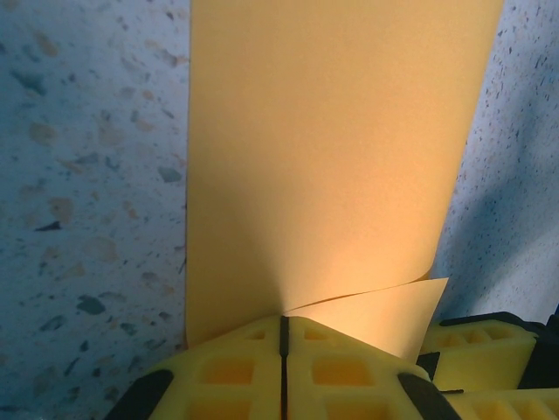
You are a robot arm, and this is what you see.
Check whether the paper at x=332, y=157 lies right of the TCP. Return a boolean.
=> true
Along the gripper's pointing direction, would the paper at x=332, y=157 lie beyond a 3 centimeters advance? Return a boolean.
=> false
